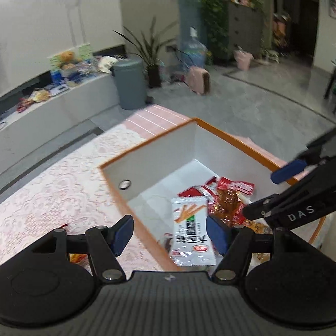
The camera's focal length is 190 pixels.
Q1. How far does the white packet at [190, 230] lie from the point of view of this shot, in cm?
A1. Roughly 26.2 centimeters from the viewpoint.

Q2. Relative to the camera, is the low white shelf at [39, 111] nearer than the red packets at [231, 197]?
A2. no

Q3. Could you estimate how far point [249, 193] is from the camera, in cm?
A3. 29.6 centimeters or so.

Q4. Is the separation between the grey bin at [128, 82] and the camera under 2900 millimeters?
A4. yes

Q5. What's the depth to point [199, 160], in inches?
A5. 17.0 inches, roughly.

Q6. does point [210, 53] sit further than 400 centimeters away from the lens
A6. no

